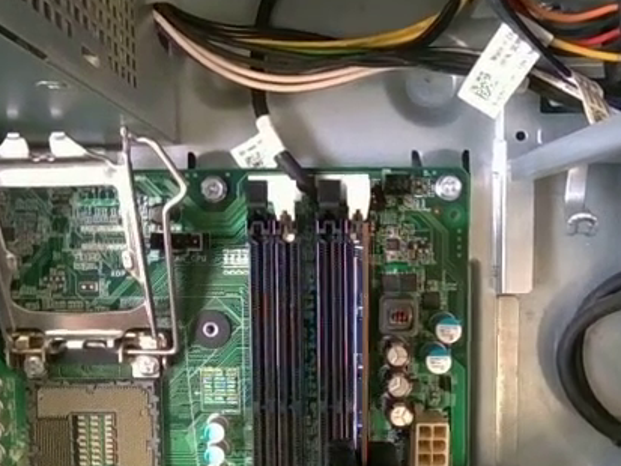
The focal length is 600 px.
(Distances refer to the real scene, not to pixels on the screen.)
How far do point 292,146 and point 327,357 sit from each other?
0.07 m

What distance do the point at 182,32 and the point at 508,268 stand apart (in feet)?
0.40

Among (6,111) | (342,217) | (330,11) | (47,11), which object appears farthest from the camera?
(330,11)

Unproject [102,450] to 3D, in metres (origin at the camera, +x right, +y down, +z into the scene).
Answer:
(-0.066, 0.069, 0.185)

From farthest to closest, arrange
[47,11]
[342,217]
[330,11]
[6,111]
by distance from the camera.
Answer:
[330,11]
[342,217]
[6,111]
[47,11]

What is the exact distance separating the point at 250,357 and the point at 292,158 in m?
0.06

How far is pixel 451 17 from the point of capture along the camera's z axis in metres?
0.18

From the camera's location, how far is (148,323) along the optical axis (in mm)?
179

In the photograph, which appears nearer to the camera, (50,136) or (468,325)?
(50,136)

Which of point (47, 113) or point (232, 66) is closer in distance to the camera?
point (47, 113)

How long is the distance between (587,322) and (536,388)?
2.8 cm

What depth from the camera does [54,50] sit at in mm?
110

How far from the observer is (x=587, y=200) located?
19.6cm

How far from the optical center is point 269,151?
0.18 meters

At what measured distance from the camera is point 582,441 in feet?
0.64

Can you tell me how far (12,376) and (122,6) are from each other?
0.387 feet

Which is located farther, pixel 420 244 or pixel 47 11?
pixel 420 244

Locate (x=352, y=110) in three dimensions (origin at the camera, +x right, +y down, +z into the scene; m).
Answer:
(0.014, -0.039, 0.195)

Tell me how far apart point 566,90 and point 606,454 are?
121 mm

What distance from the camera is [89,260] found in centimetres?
18.6

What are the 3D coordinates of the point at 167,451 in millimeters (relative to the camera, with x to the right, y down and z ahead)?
(-46, 70, 185)

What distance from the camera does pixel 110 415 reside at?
0.608 feet

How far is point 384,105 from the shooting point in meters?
0.20
